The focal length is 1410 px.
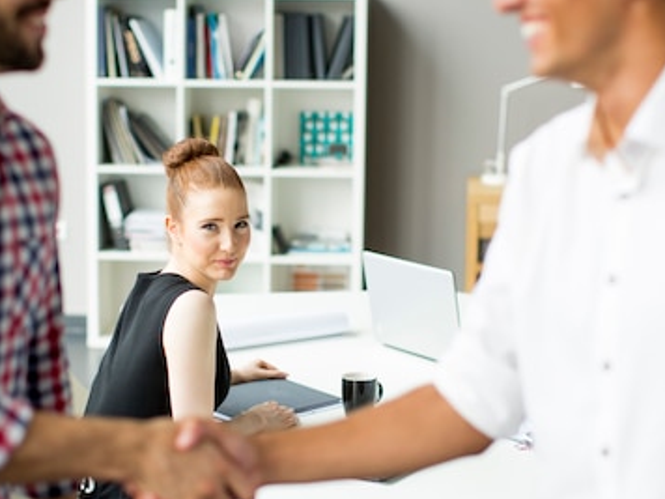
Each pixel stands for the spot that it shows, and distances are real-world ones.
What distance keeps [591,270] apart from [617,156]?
0.44ft

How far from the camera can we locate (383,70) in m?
7.29

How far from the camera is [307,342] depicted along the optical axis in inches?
144

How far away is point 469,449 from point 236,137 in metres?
5.27

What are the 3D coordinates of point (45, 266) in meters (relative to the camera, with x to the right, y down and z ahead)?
(-0.36, 0.02, 1.79)

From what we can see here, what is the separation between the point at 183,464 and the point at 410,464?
0.30m

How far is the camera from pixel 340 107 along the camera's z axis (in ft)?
23.6

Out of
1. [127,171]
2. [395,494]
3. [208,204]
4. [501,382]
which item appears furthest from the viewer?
[127,171]

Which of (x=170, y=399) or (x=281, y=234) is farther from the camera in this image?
(x=281, y=234)

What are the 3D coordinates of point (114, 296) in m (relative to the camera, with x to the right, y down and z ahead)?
(-1.14, 0.24, 7.35)

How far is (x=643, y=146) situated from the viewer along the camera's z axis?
159 cm

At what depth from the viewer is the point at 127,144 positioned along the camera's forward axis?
699 centimetres

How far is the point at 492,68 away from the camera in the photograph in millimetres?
7304

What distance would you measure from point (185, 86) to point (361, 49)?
877mm

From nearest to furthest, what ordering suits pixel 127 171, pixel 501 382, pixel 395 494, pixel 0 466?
pixel 0 466 < pixel 501 382 < pixel 395 494 < pixel 127 171

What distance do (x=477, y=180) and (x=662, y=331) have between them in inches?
222

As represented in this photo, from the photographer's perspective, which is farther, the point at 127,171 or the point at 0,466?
the point at 127,171

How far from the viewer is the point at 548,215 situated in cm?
169

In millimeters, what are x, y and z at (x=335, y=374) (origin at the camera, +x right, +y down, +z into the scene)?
(7, 295, 3326)

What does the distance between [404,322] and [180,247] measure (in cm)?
67

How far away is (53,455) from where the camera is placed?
1573 millimetres

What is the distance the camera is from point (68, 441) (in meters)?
1.59
